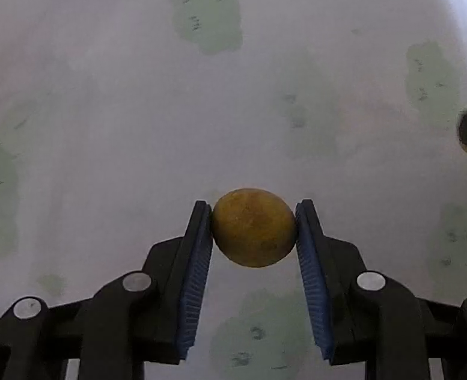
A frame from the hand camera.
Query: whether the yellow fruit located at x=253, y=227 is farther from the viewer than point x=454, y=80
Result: Nope
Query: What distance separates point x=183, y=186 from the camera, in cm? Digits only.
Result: 17.9
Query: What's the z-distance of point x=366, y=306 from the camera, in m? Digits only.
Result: 0.074
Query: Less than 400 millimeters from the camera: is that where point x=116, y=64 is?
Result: Yep
